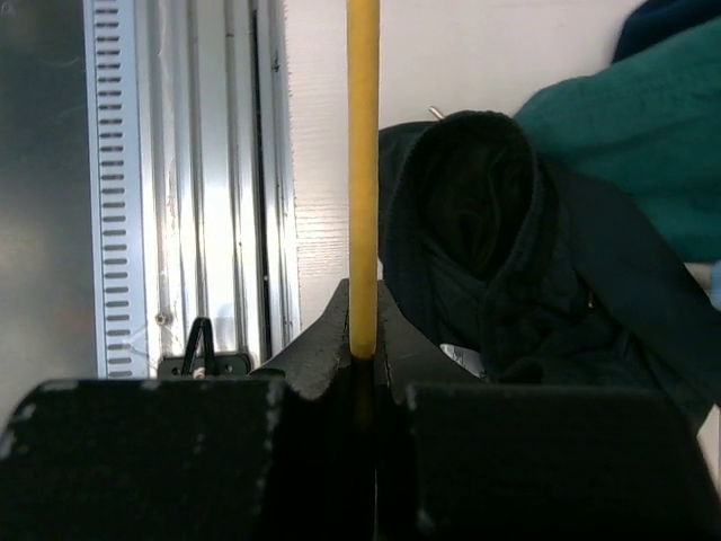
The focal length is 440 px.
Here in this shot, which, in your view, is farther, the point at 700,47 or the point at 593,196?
the point at 593,196

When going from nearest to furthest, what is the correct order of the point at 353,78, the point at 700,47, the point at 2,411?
the point at 353,78, the point at 700,47, the point at 2,411

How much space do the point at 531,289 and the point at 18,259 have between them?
1.344 feet

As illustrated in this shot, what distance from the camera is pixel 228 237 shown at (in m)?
0.366

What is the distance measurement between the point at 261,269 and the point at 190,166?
10.5 cm

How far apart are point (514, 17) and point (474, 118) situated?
6.64 inches

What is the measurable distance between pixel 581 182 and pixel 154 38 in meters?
0.366

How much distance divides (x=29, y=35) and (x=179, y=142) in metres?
0.149

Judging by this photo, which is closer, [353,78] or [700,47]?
[353,78]

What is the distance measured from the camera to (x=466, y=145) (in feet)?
1.072

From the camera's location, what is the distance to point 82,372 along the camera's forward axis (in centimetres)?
35.0

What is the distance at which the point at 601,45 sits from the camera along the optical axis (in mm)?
396

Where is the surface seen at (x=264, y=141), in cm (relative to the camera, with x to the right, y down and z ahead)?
(-8.6, -11.1, 37.1)

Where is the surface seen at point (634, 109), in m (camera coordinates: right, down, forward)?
(0.162, -0.098, 0.263)

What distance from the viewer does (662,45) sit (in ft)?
0.840

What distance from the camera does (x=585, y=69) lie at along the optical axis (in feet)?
1.291

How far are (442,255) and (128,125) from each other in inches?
11.00

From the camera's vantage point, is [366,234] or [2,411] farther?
[2,411]

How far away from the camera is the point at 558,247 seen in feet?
1.150

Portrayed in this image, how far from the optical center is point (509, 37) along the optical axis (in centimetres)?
39.1

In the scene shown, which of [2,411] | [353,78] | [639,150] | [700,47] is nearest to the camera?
[353,78]

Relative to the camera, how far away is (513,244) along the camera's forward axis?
328mm

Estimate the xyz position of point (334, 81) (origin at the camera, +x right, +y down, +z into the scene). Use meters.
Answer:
(-0.027, -0.165, 0.378)
